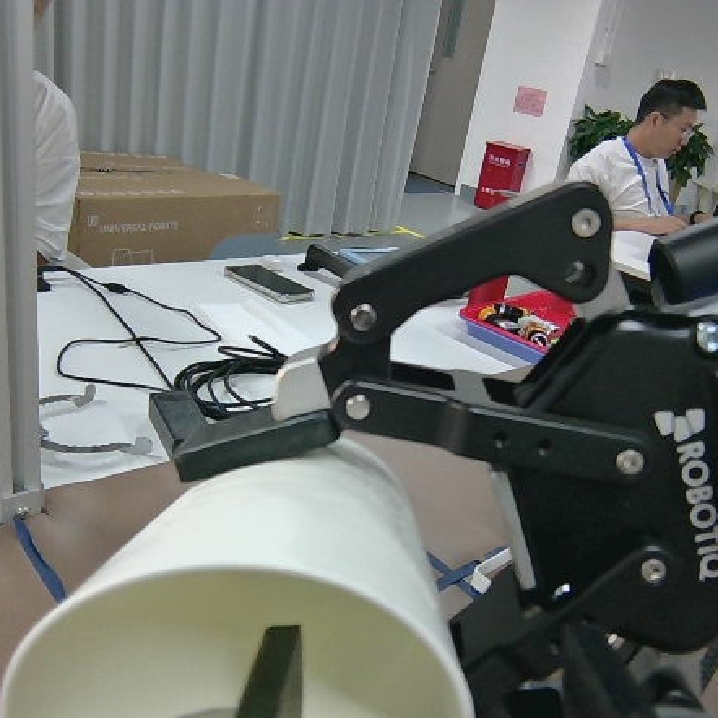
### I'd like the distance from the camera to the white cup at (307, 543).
Approx. 12.8 centimeters.

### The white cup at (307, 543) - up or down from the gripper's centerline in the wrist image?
Up.

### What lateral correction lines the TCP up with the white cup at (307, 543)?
Left by 2.5 centimeters.

